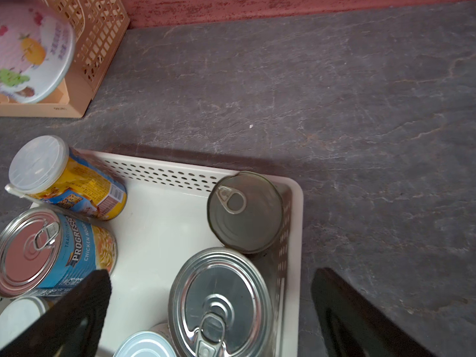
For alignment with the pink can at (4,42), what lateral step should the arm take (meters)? left: 0.13 meters
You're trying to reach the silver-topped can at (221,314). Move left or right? right
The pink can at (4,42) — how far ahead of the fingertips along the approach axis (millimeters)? 91 millimeters
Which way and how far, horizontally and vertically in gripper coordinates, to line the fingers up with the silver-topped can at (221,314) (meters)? right: 0.01 meters / down: 0.10 meters
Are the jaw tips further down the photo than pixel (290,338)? no
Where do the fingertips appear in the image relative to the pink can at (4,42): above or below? below
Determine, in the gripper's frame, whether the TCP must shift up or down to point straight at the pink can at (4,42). up
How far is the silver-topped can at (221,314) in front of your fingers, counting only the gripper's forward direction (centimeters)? 4 centimeters
